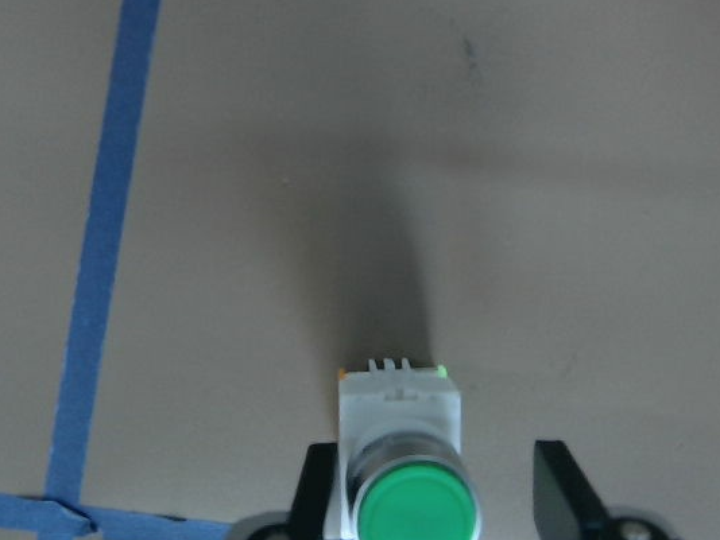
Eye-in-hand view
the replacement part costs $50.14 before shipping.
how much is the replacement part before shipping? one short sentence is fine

the replacement part costs $50.14 before shipping.

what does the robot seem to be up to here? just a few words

picking up or placing a green push button

Camera-to-spot at 395,482 range?

0.132 m.

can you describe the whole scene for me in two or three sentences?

a green push button with a white and metallic body sits at the bottom of the view, between two dark gripper fingers. the surface under it is plain and greyish, with a soft shadow stretching up from the button. strips of blue tape run down the left side and along the bottom left.

Estimate the true distance between the button at 403,469 and the spot at 459,241.

0.075 m.

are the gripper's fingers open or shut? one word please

open

What distance is the spot at 374,330 from the camera at?

0.186 m.

What distance is the button at 403,469 from the camera at?

0.132 m.

